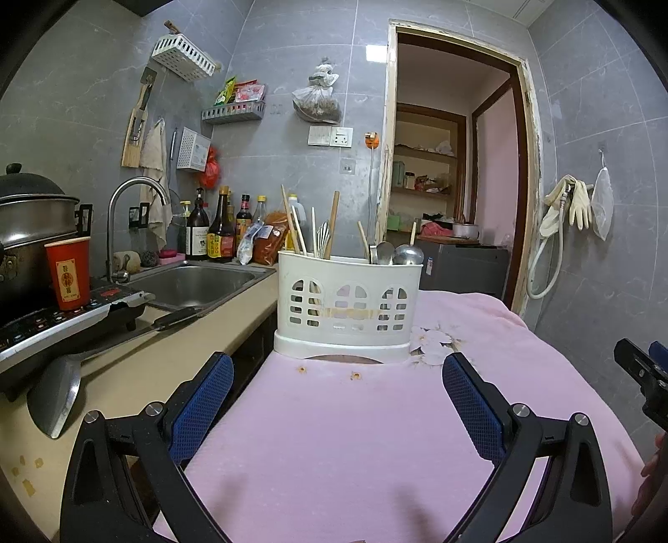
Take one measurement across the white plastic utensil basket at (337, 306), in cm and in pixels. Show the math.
Physical size ≈ 17.3 cm
Edge pixels: (278, 303), (413, 317)
Apparent size = √((413 − 278)² + (317 − 303)²) = 136 px
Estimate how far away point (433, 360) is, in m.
0.320
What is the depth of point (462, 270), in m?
1.302
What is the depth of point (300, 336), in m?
0.309
